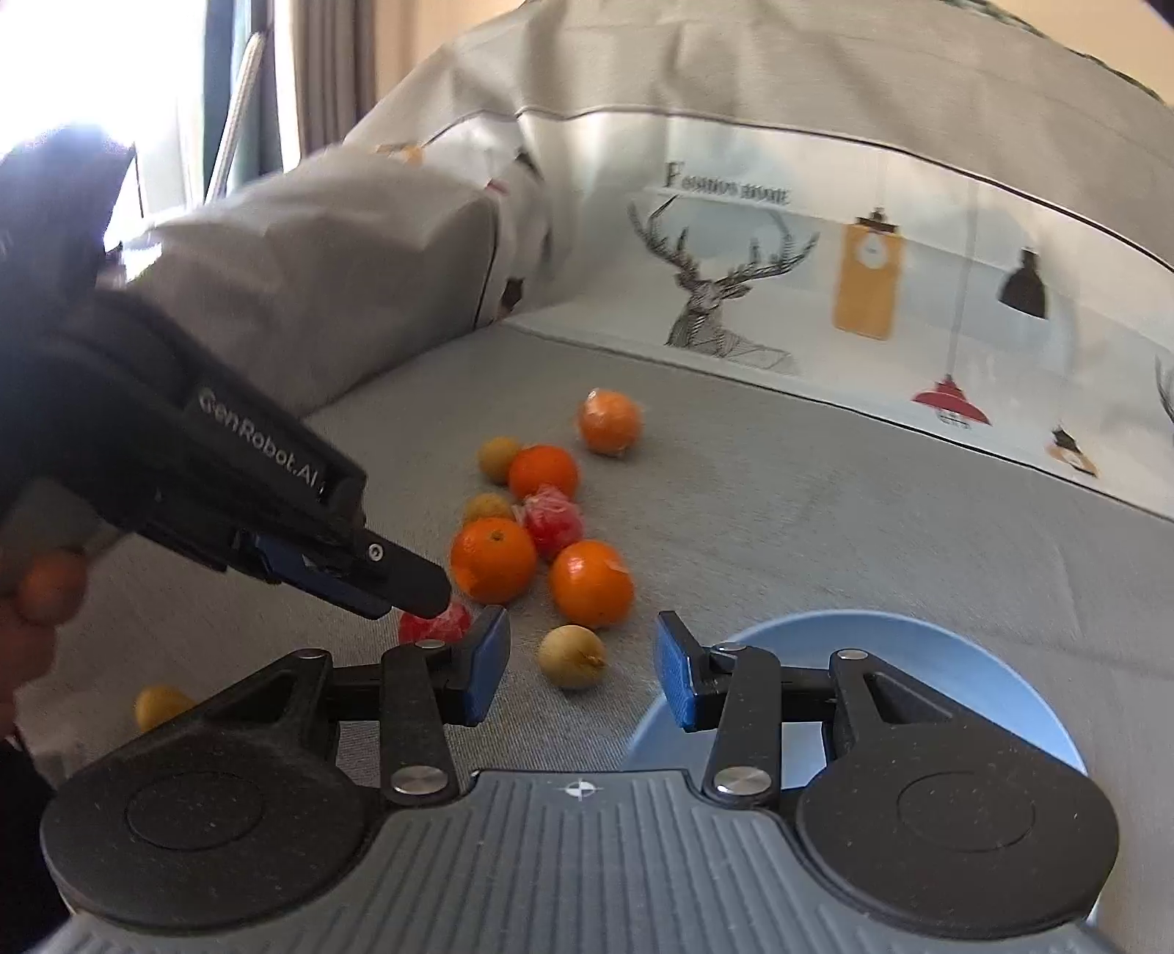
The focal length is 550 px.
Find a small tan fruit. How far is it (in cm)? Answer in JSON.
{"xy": [572, 655], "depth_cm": 20.0}
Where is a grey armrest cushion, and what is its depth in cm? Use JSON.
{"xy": [315, 272], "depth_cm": 29.9}
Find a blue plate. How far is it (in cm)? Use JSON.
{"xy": [954, 661], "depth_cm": 18.8}
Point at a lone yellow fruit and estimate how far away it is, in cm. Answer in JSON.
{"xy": [161, 707], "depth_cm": 15.3}
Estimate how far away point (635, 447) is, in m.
0.35
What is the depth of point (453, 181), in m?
0.39
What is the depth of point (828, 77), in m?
0.38
